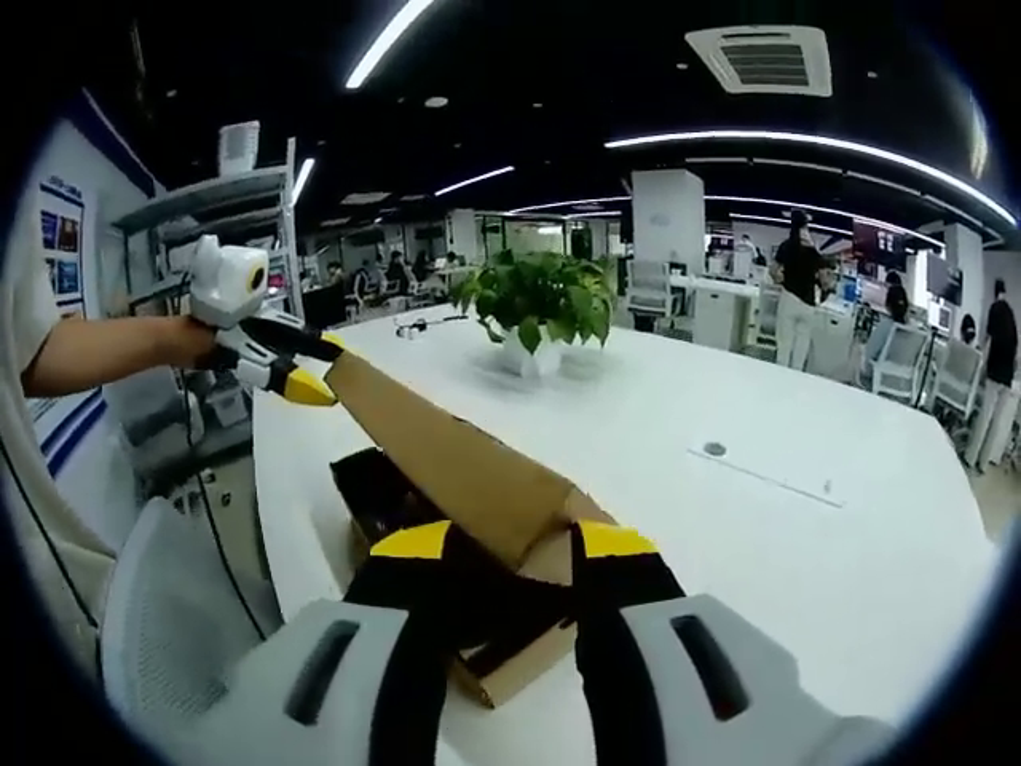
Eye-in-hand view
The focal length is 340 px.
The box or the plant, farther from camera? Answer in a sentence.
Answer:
Comparing how far the box and the plant are from the camera, the farther is the plant.
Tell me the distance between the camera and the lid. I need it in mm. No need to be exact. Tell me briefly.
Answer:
Measured from the camera, the lid is 142mm away.
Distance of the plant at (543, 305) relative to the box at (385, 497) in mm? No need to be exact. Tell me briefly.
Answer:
distance from the box to the plant is roughly 483mm
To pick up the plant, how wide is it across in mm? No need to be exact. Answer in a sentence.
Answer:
The span of the plant from edge to edge is 210mm.
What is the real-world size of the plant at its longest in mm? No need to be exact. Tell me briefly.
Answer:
Tip to tip, the plant measures about 364mm.
